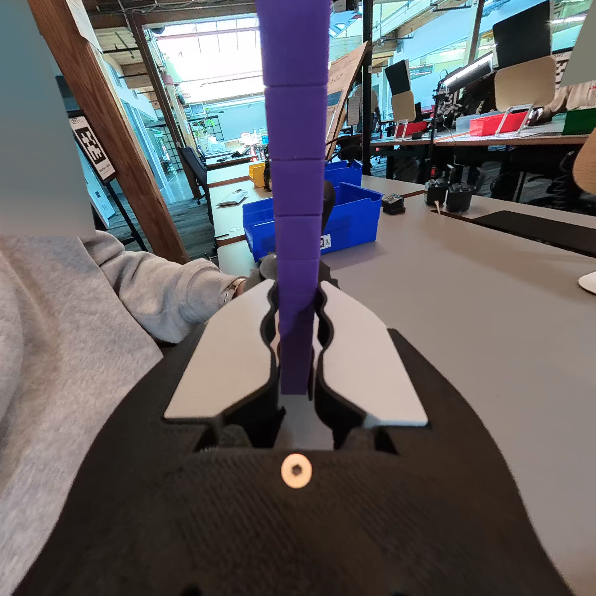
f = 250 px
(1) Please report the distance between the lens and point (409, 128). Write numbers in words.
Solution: eight feet
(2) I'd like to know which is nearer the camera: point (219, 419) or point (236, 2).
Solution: point (219, 419)
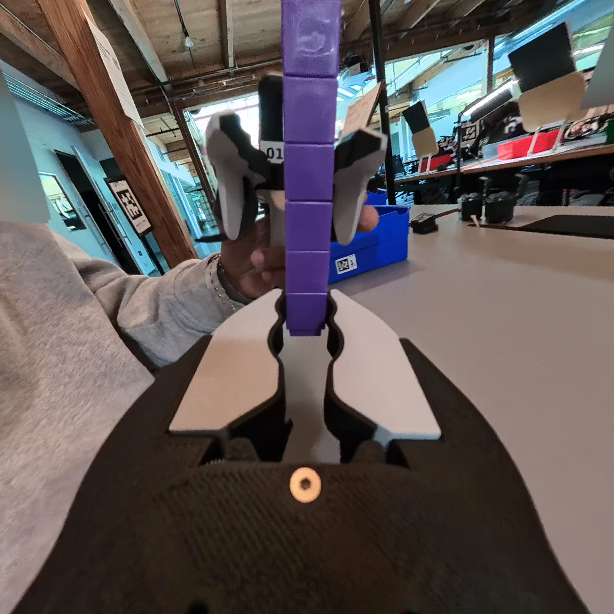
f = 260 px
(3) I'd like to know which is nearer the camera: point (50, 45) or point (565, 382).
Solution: point (565, 382)
